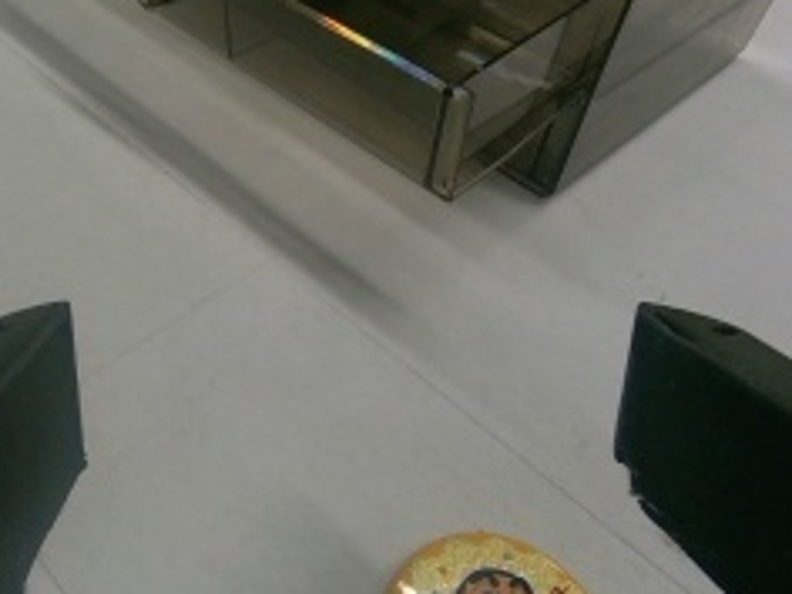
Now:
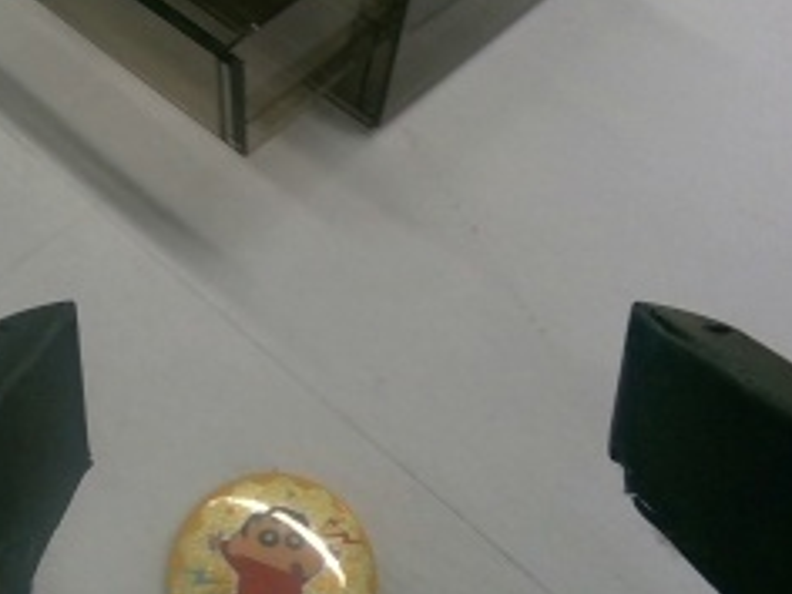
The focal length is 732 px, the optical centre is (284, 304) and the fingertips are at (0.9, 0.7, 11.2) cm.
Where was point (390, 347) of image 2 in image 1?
[591, 409]
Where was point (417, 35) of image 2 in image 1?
[601, 103]
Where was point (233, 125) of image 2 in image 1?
[451, 164]
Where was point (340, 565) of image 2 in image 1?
out of view
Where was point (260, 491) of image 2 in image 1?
[473, 552]
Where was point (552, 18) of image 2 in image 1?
[707, 106]
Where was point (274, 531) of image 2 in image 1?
out of view
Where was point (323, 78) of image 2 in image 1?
[502, 147]
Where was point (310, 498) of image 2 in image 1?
[530, 563]
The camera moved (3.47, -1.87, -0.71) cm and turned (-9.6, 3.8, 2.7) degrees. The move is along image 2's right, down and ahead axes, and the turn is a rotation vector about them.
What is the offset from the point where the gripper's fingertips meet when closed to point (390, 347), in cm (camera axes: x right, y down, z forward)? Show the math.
In image 1: (591, 409)
Lens distortion: small
Without the rotation = (591, 409) rotated by (9.6, -3.8, -2.7) degrees = (535, 272)
Shift in x = 535 - 390 = 145 px
Pixels from centre = 535 - 284 = 251 px
Depth = (focal length × move right - pixels from centre × move ahead) / shift = (732 × 3.47 - 251 × (-0.71)) / 145 = (2540.04 - (-178.21)) / 145 = 2718.25 / 145 = 18.7 cm
Right of the camera = (x - centre x) × depth / focal length = (390 - 284) × 18.7 / 732 = 2.7 cm
Down from the camera = (y - centre y) × depth / focal length = (347 - 304) × 18.7 / 732 = 1.1 cm
From the fingertips = (right, down, depth) - fingertips = (2.7, 1.1, 18.7) - (0.9, 0.7, 11.2) = (1.8, 0.4, 7.5) cm
Between the fingers? no
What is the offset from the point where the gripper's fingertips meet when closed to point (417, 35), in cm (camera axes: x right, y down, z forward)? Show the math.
In image 1: (601, 103)
Lens distortion: small
Without the rotation = (601, 103) rotated by (9.6, -3.8, -2.7) degrees = (550, -44)
Shift in x = 550 - 417 = 133 px
Pixels from centre = 550 - 284 = 266 px
Depth = (focal length × move right - pixels from centre × move ahead) / shift = (732 × 3.47 - 266 × (-0.71)) / 133 = (2540.04 - (-188.86)) / 133 = 2728.9 / 133 = 20.5 cm
Right of the camera = (x - centre x) × depth / focal length = (417 - 284) × 20.5 / 732 = 3.7 cm
Down from the camera = (y - centre y) × depth / focal length = (35 - 304) × 20.5 / 732 = -7.5 cm
From the fingertips = (right, down, depth) - fingertips = (3.7, -7.5, 20.5) - (0.9, 0.7, 11.2) = (2.8, -8.2, 9.3) cm
Between the fingers? no
